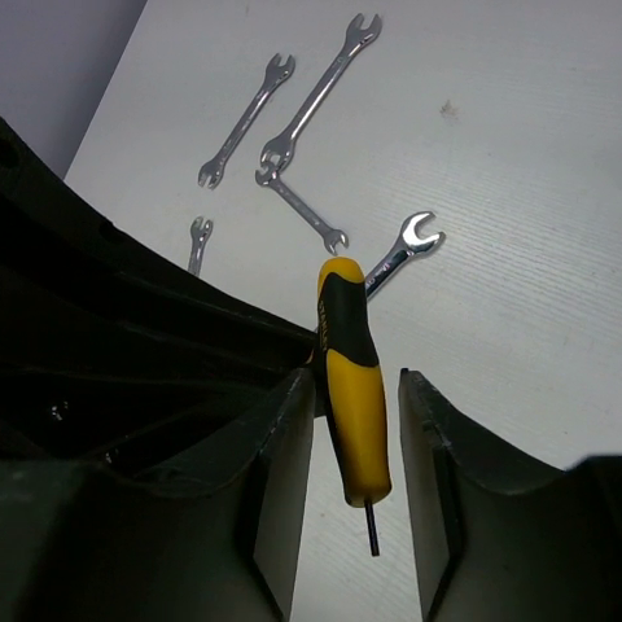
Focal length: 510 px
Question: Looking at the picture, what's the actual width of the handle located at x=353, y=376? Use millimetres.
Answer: The handle located at x=353, y=376: about 15 mm.

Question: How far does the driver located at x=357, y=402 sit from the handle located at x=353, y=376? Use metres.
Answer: roughly 0.007 m

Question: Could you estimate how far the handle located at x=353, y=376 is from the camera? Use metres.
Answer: It's about 0.135 m away.

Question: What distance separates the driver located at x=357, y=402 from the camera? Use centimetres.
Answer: That's 13.1 cm.

